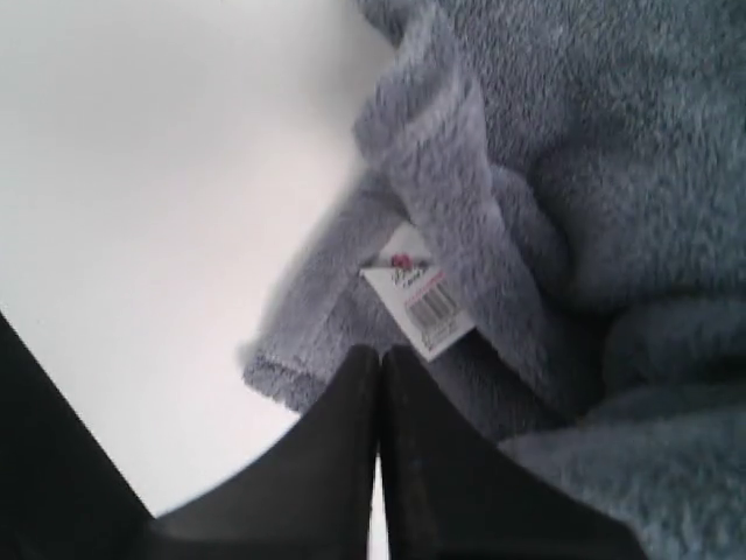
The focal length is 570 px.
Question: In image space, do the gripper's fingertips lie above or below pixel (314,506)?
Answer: Above.

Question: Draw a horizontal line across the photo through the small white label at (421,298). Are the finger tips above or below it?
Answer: Below.

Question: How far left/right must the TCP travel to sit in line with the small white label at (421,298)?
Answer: Right by 0.7 inches.

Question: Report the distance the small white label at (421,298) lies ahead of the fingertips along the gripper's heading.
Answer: About 3.3 inches.

